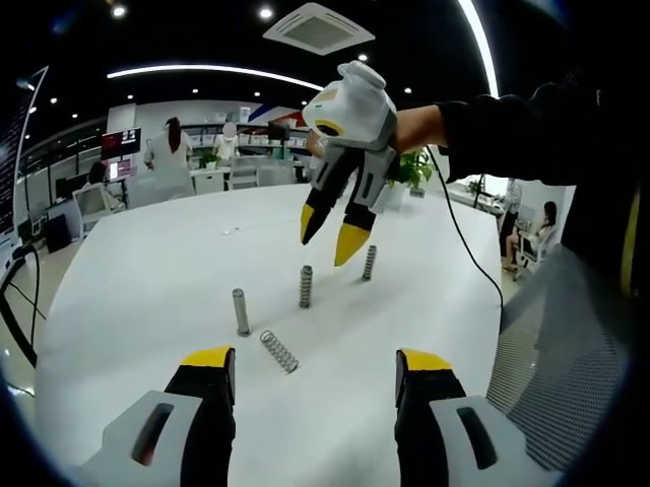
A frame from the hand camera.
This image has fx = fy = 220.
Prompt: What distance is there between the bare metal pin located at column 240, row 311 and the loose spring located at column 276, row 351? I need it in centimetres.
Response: 6 centimetres

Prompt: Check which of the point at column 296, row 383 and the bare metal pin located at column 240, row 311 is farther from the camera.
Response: the bare metal pin located at column 240, row 311

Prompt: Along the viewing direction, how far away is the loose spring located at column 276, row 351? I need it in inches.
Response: 8 inches

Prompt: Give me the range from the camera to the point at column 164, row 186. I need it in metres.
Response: 0.95 metres

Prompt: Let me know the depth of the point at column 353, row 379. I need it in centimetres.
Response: 18 centimetres

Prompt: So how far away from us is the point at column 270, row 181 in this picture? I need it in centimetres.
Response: 284 centimetres

